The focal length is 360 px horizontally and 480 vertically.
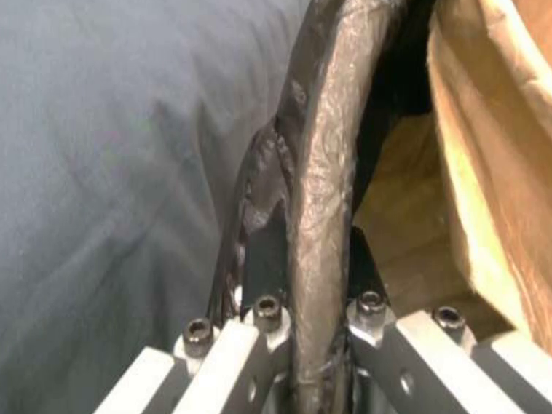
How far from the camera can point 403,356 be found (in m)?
0.085

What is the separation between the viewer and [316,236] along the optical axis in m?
0.102

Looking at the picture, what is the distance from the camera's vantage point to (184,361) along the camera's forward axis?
91mm

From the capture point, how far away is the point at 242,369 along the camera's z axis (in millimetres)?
82

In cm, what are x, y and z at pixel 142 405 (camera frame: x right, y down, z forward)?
(-2.9, 3.2, 7.7)

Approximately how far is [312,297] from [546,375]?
0.053 meters

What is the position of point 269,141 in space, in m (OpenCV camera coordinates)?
(-0.003, -0.020, 0.145)

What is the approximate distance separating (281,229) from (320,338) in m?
0.037

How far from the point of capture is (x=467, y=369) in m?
0.075

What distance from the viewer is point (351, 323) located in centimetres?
10.0

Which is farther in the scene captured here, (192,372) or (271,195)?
(271,195)

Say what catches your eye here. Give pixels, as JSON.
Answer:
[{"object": "paper bag", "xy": [537, 164]}]

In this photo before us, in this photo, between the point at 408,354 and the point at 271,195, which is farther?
the point at 271,195

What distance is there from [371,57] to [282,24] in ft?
0.486

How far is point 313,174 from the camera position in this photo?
4.08 inches

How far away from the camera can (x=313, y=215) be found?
102 mm

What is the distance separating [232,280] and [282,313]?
3.3 centimetres

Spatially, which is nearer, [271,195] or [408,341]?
[408,341]
